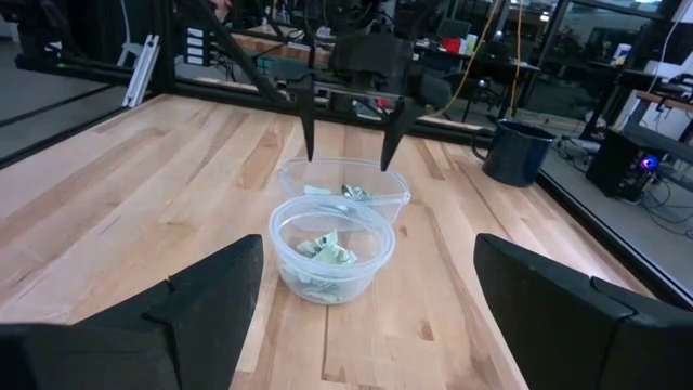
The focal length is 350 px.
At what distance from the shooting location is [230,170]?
466 mm

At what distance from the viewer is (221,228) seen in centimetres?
35.6

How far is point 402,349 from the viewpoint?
0.876 feet

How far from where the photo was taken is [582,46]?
3.66 m

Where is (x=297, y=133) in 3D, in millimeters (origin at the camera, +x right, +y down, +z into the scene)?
(-84, -107, 628)

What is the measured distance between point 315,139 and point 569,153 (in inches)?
144.36

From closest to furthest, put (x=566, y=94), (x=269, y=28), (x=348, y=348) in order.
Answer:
(x=348, y=348) → (x=269, y=28) → (x=566, y=94)

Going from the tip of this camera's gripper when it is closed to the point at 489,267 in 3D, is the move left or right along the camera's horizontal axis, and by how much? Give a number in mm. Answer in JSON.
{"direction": "right", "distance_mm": 30}

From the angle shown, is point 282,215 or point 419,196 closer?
point 282,215

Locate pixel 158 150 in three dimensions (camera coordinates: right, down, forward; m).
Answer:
(-0.254, -0.060, 0.479)

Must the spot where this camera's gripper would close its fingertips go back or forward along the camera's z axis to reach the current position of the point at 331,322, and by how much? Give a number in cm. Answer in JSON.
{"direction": "forward", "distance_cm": 16.9}

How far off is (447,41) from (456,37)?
0.09m

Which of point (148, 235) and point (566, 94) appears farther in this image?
point (566, 94)

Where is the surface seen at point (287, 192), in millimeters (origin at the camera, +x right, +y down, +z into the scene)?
(-69, -2, 427)

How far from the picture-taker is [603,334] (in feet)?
0.20

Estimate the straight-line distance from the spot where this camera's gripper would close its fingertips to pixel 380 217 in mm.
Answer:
217

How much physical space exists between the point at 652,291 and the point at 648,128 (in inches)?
137.18

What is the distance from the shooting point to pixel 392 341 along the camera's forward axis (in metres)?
0.27

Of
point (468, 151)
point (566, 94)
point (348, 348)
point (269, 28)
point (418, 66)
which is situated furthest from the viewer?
point (566, 94)

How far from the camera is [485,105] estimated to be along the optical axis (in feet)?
12.01

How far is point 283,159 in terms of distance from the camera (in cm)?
52.6

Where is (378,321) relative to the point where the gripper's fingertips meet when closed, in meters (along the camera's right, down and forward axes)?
(0.017, 0.086, 0.178)

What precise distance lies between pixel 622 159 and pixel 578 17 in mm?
1758

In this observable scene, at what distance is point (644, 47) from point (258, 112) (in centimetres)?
388.8

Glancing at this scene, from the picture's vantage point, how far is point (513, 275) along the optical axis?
8.7cm

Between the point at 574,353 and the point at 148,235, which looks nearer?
the point at 574,353

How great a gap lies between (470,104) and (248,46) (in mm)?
2557
